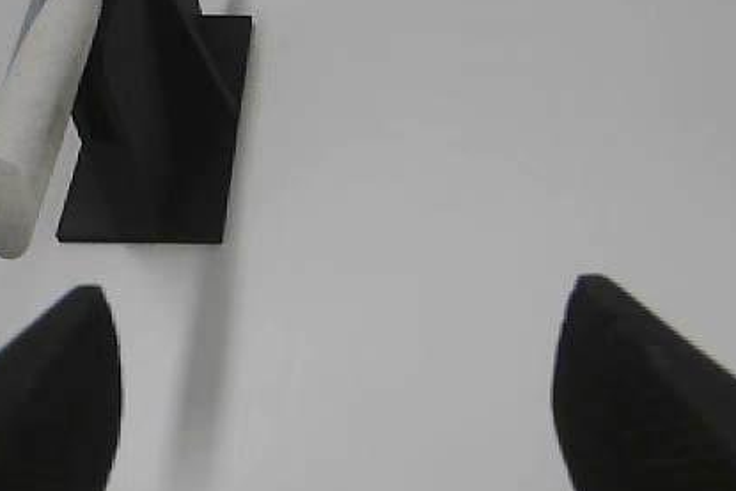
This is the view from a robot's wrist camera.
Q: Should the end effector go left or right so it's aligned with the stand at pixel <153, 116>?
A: Left
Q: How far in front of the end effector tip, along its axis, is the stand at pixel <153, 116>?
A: 27.0 centimeters
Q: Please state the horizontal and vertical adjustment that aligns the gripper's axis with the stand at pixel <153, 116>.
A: Left by 8.0 centimeters, then down by 6.7 centimeters
